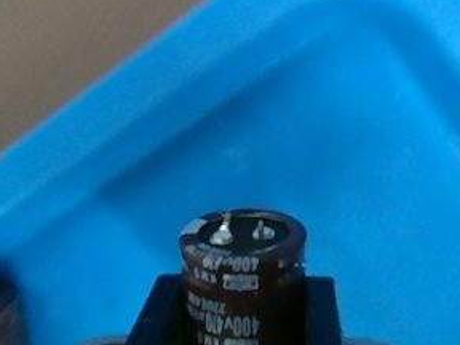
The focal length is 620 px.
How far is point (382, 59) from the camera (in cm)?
17.3
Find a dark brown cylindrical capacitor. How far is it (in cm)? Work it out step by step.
Position in the image: (243, 264)
Edge pixels: (189, 321), (304, 321)
Apparent span = 304 - 189 = 115 px
Physical span ≈ 2.5 cm
Distance = focal length · physical span / apparent span = 620 · 2.5 / 115 = 13.5 cm
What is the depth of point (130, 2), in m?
0.181
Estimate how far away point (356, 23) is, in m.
0.167
